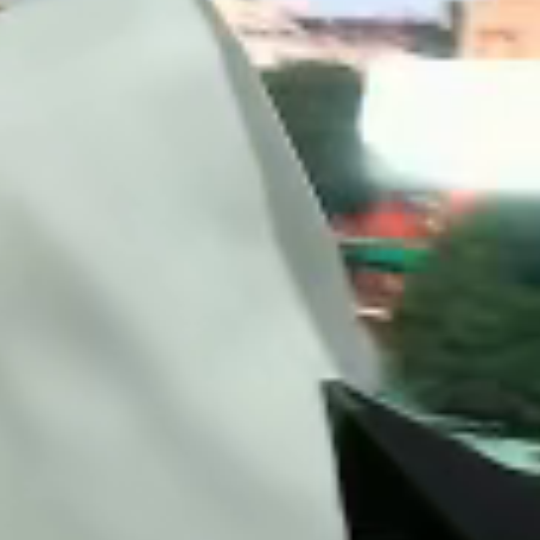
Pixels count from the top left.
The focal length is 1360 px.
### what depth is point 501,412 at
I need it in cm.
~50 cm.

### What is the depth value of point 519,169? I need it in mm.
~533 mm.

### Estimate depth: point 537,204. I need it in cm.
~52 cm.

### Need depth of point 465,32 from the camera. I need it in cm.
~55 cm.

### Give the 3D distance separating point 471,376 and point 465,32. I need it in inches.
~5 in.

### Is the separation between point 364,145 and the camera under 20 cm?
No.

